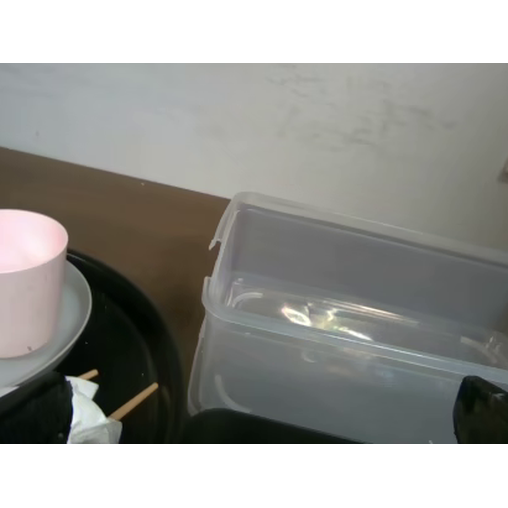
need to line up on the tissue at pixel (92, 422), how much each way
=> 3.5 inches to the left and 3.9 inches down
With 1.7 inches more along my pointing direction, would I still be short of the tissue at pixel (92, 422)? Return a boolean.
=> true
